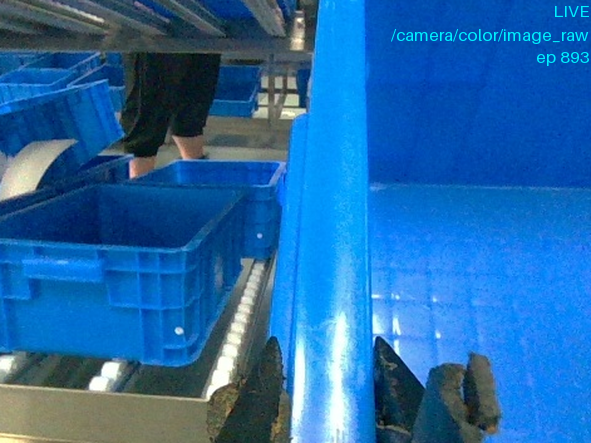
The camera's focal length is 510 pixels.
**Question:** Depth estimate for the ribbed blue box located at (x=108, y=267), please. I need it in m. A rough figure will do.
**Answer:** ~0.60 m.

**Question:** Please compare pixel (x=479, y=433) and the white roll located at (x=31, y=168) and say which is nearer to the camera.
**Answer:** Pixel (x=479, y=433).

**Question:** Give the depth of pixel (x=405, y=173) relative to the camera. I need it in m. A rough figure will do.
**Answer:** ~0.32 m.

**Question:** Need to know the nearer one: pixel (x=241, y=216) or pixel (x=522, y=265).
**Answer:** Pixel (x=522, y=265).

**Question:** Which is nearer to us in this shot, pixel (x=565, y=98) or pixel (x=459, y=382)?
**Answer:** Pixel (x=459, y=382).

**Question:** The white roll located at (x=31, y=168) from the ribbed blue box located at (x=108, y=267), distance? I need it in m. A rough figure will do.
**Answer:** ~0.49 m.

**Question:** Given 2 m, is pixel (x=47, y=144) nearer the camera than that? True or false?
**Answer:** True.

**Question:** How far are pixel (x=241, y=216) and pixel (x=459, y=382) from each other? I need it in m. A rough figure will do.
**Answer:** ~0.95 m.

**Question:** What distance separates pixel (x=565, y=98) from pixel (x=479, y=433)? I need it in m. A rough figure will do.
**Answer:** ~0.25 m.

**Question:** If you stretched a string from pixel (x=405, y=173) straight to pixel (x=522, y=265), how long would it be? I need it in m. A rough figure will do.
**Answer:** ~0.09 m.

